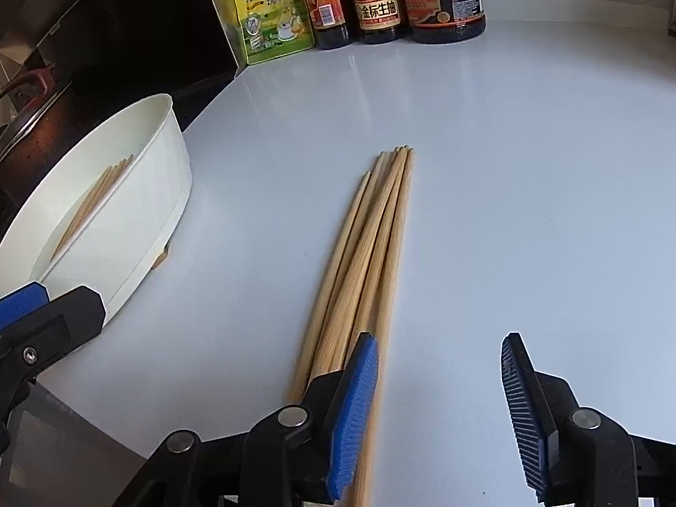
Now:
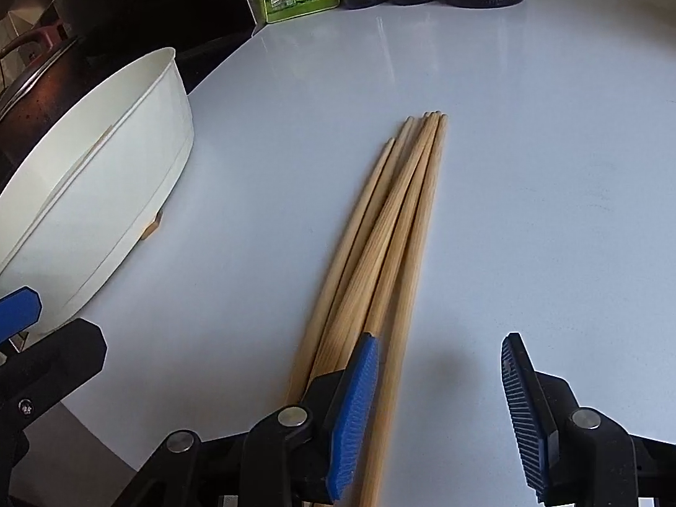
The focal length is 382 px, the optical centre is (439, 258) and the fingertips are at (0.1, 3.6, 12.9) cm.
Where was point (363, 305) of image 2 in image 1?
[350, 313]
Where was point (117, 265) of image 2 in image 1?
[131, 292]
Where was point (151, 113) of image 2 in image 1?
[158, 154]
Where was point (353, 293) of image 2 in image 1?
[341, 304]
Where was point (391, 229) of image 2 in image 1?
[371, 248]
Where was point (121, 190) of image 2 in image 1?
[135, 224]
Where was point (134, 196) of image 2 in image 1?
[146, 229]
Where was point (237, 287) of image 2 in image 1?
[242, 307]
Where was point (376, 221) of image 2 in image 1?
[358, 242]
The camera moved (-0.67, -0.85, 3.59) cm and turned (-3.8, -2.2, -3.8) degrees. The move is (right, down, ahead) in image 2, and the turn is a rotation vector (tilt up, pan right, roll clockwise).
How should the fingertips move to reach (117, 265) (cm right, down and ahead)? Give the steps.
In image 1: (131, 292)
Lens distortion: too large to triangulate
Depth ≈ 18.5 cm
Right of the camera ≈ -21.2 cm
Down from the camera ≈ 0.4 cm
From the fingertips = (right, down, depth) − fingertips = (-21.2, 0.4, 18.5) − (0.1, 3.6, 12.9) = (-21.3, -3.2, 5.6) cm
Between the fingers? no
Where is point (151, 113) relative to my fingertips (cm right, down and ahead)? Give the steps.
In image 1: (158, 154)
Lens distortion: too large to triangulate
Depth ≈ 18.0 cm
Right of the camera ≈ -18.5 cm
Down from the camera ≈ -9.4 cm
From the fingertips = (right, down, depth) − fingertips = (-18.5, -9.4, 18.0) − (0.1, 3.6, 12.9) = (-18.6, -13.0, 5.1) cm
Between the fingers? no
